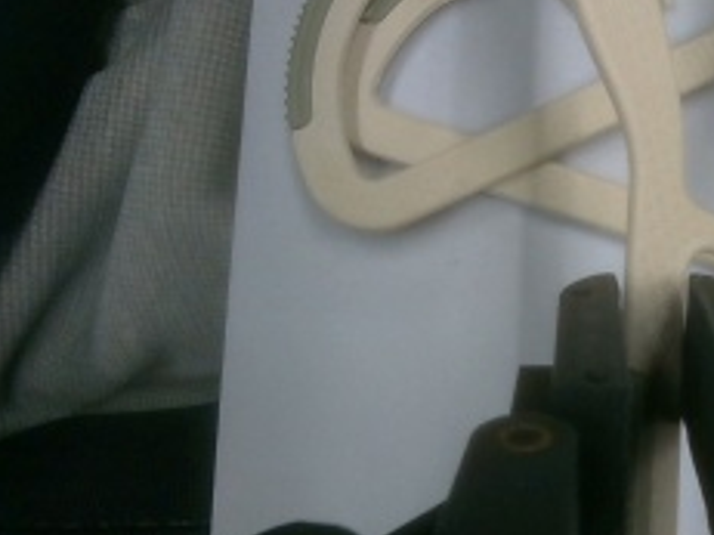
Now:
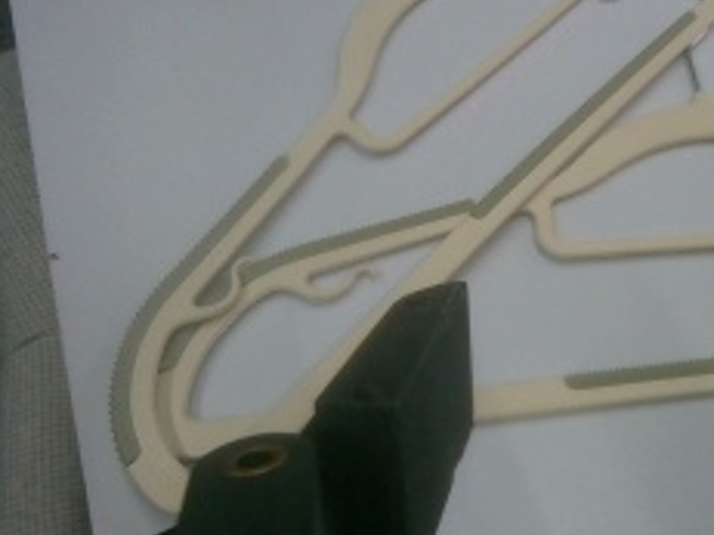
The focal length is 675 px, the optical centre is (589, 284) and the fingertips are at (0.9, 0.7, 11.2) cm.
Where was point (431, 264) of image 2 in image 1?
out of view
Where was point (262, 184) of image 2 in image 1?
out of view
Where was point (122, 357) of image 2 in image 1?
out of view
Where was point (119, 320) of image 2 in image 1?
out of view
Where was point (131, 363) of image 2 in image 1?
out of view
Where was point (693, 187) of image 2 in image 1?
out of view
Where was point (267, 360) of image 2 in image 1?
[492, 63]
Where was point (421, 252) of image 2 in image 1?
out of view
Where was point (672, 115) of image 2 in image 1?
out of view
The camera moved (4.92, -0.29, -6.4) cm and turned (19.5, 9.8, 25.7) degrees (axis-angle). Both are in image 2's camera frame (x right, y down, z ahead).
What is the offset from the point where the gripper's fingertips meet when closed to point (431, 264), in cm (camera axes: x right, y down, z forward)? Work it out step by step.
Match in image 1: out of view, so can't triangulate
Depth by eye: about 24.6 cm
Right of the camera = (x - centre x) * depth / focal length = (431 - 589) * 24.6 / 675 = -5.8 cm
Down from the camera = (y - centre y) * depth / focal length = (264 - 284) * 24.6 / 675 = -0.7 cm
From the fingertips = (right, down, depth) - fingertips = (-5.8, -0.7, 24.6) - (0.9, 0.7, 11.2) = (-6.7, -1.4, 13.4) cm
Between the fingers? no
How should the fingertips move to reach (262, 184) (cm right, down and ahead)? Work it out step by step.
Match in image 1: out of view, so can't triangulate
Depth by eye: about 25.6 cm
Right of the camera = (x - centre x) * depth / focal length = (262 - 589) * 25.6 / 675 = -12.4 cm
Down from the camera = (y - centre y) * depth / focal length = (184 - 284) * 25.6 / 675 = -3.8 cm
From the fingertips = (right, down, depth) - fingertips = (-12.4, -3.8, 25.6) - (0.9, 0.7, 11.2) = (-13.3, -4.5, 14.4) cm
Between the fingers? no
